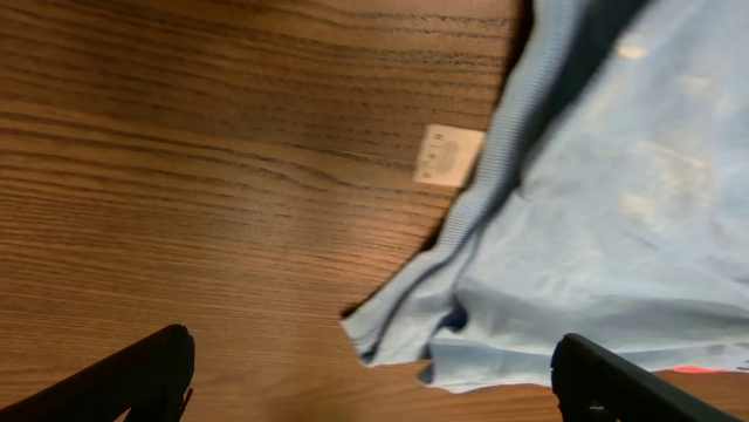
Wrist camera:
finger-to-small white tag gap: 9.1 cm
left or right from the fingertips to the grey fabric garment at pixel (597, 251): Right
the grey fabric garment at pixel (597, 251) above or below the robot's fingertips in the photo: Above
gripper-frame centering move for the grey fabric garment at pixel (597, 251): Right 11.6 cm; down 3.3 cm
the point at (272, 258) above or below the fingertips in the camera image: Above
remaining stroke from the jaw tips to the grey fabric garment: 9.8 cm
